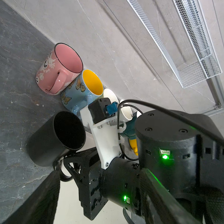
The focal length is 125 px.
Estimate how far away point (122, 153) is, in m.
0.199
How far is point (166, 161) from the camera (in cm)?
10.1
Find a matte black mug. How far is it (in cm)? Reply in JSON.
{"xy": [47, 147], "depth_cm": 23.9}
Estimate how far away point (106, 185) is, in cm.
17.0
